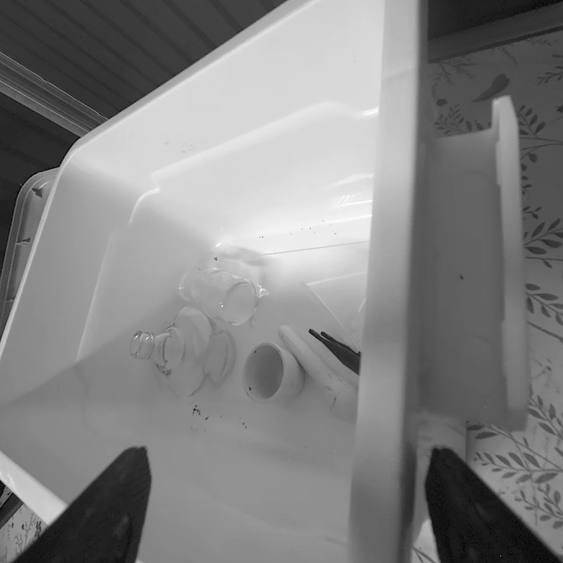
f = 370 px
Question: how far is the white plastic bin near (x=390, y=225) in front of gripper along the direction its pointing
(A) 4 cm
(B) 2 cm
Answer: A

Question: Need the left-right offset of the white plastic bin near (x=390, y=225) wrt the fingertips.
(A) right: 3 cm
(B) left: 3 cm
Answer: A

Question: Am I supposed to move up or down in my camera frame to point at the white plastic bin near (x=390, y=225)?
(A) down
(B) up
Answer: B

